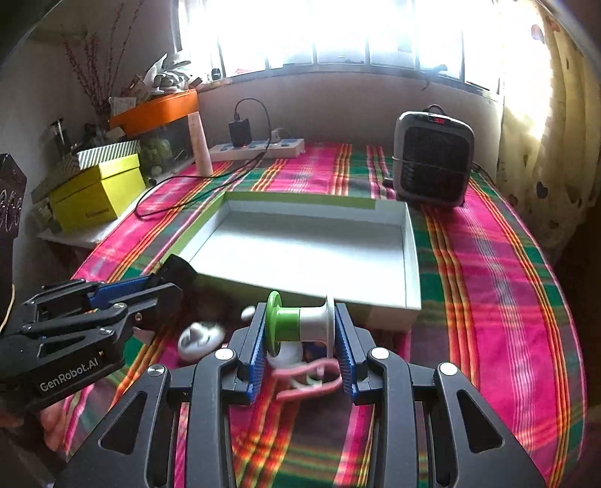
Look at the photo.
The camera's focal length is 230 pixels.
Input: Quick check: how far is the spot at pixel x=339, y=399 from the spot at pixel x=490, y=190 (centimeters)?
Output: about 47.8 centimeters
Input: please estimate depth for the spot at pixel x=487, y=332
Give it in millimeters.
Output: about 149 millimeters
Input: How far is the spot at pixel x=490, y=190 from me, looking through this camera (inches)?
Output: about 13.4 inches
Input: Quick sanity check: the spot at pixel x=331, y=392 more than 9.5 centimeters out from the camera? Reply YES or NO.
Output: YES
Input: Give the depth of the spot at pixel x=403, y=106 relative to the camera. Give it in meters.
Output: about 0.472 meters
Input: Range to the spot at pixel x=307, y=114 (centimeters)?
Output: about 55.2 centimeters
